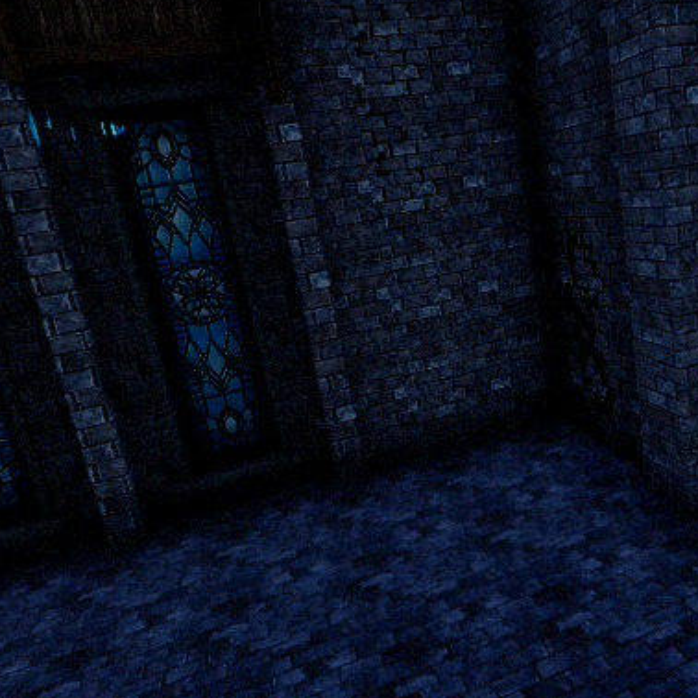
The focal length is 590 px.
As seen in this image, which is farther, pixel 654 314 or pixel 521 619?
pixel 654 314

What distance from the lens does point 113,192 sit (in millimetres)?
7674

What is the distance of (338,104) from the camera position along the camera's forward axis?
7731 millimetres

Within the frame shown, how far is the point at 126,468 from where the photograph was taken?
8290mm

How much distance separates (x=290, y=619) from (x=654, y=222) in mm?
5421

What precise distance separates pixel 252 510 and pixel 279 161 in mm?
4733

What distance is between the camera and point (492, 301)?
28.5ft

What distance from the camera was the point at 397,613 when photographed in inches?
232

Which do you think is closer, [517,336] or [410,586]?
[410,586]

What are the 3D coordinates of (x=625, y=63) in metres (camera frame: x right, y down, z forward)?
(2.78, -2.88, 5.43)

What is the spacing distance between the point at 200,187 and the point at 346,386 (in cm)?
332

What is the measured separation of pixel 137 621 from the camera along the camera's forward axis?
6830 millimetres

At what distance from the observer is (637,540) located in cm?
599

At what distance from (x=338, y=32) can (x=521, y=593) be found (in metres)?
6.98

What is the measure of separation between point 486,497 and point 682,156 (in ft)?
15.2

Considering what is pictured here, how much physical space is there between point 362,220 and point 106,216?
3.18m

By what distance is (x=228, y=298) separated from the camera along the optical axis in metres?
8.49

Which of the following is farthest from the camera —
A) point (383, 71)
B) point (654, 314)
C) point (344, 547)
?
point (383, 71)

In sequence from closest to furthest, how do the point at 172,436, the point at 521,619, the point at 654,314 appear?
the point at 521,619, the point at 654,314, the point at 172,436

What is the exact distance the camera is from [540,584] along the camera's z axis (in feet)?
18.9

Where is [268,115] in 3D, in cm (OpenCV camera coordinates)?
(-98, -297, 757)

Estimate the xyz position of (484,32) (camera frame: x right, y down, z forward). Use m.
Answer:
(1.90, -4.43, 7.81)

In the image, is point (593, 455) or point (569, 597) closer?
point (569, 597)
